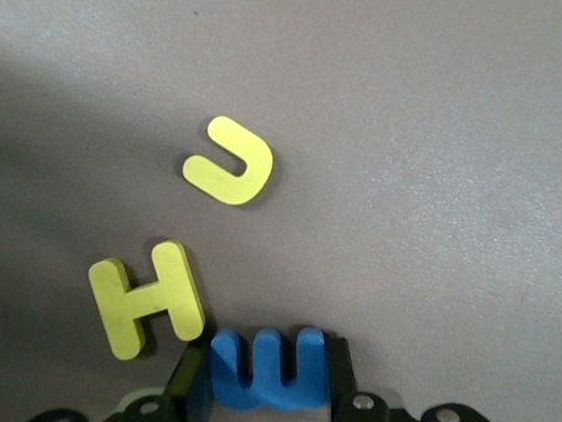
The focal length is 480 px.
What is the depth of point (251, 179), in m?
0.15
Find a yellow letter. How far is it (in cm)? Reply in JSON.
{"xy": [124, 305], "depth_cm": 15.0}
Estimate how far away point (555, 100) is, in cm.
16.2
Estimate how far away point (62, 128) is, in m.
0.16
